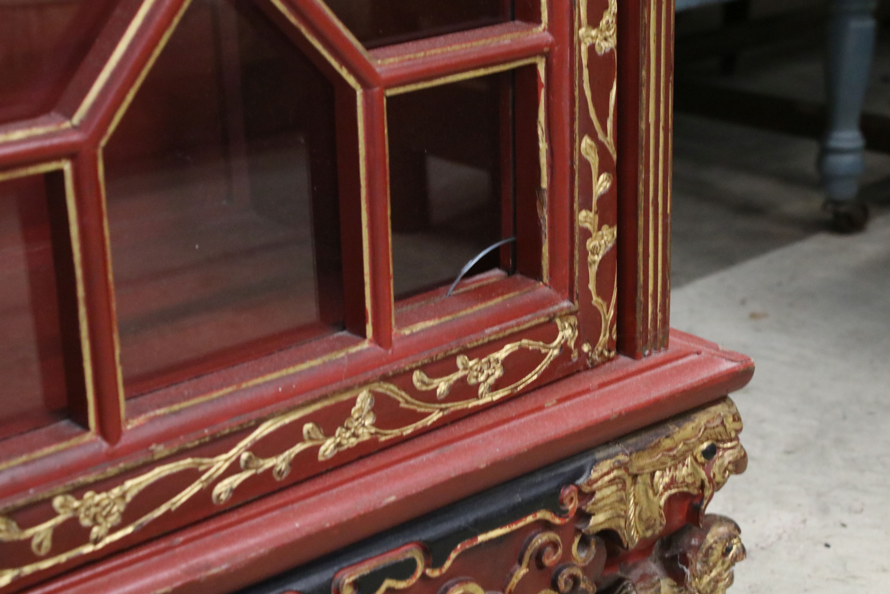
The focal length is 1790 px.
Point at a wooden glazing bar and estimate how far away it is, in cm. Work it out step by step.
Location: (98, 296)
Endpoints: (85, 151), (111, 443)
Span in the image = √((111 - 85)² + (443 - 151)²) = 293 px
Physical span ≈ 14.1 cm
Distance from the camera = focal length × physical span / span in the image = 1790 × 14.1 / 293 = 86.1 cm
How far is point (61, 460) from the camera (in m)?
0.87
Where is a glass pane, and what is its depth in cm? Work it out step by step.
Location: (448, 180)
Endpoints: (433, 287), (464, 80)
Span in the image = √((464 - 433)² + (287 - 80)²) = 209 px
Physical span ≈ 11.6 cm
Distance from the camera = focal length × physical span / span in the image = 1790 × 11.6 / 209 = 99.3 cm
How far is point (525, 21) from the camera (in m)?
0.99
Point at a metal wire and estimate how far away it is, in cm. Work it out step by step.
Location: (476, 260)
Endpoints: (445, 294), (514, 237)
Span in the image = √((514 - 445)² + (294 - 237)²) = 89 px
Physical span ≈ 5.1 cm
Distance from the camera = focal length × physical span / span in the image = 1790 × 5.1 / 89 = 102.6 cm
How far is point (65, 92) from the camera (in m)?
0.84
